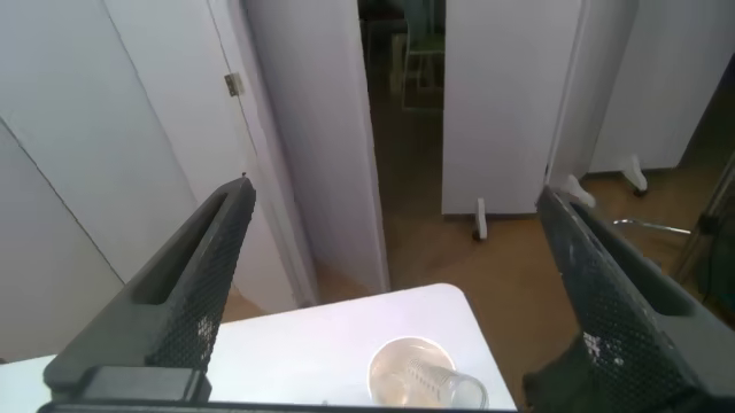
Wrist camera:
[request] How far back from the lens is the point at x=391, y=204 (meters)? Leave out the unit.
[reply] 1.718
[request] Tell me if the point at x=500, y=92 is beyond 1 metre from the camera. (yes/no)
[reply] yes
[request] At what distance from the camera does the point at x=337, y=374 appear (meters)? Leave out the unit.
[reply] 0.415
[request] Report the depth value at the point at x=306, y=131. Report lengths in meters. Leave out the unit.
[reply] 1.017
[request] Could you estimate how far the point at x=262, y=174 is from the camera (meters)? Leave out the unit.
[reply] 0.885
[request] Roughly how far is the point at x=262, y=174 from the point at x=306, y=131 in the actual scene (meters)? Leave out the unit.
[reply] 0.203
